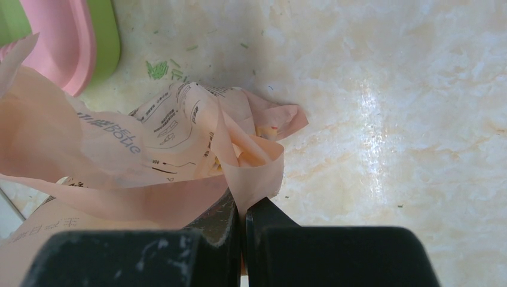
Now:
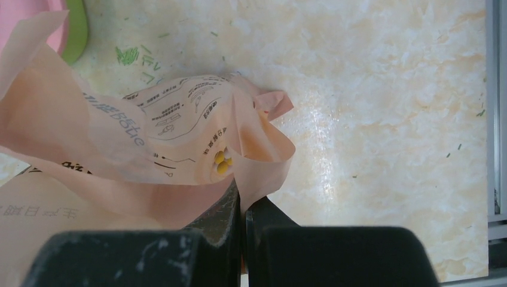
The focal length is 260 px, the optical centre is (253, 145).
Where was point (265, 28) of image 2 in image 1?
[301, 37]
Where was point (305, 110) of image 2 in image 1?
[344, 130]
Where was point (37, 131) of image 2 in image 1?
[54, 175]
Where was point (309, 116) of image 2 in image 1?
[348, 137]
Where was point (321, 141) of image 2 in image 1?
[362, 165]
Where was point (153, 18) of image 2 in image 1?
[182, 30]
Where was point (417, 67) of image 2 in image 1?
[494, 81]
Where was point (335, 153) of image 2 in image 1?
[378, 179]
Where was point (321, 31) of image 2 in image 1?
[368, 40]
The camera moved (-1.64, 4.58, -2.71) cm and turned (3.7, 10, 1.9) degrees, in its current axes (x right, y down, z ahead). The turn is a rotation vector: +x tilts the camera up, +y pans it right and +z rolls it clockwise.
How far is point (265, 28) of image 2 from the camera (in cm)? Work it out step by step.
Match in image 1: (301, 37)
Lens distortion: small
Corrected for the turn = (301, 37) rotated by (-3.7, -10, -1.9) degrees = (251, 57)
Shift in y = 57 - 28 = 29 px
Pixels from centre = 57 - 145 = -88 px
Depth = (focal length * move down - pixels from centre * move ahead) / shift = (260 * 4.58 - (-88) * (-2.71)) / 29 = (1190.8 - 238.48) / 29 = 952.32 / 29 = 32.8 cm
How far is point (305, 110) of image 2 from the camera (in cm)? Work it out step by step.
Match in image 1: (344, 130)
Lens distortion: small
Corrected for the turn = (344, 130) rotated by (-3.7, -10, -1.9) degrees = (295, 145)
Shift in y = 145 - 110 = 35 px
Pixels from centre = 145 - 145 = 0 px
Depth = (focal length * move down - pixels from centre * move ahead) / shift = (260 * 4.58 - 0 * (-2.71)) / 35 = (1190.8 - 0) / 35 = 1190.8 / 35 = 34.0 cm
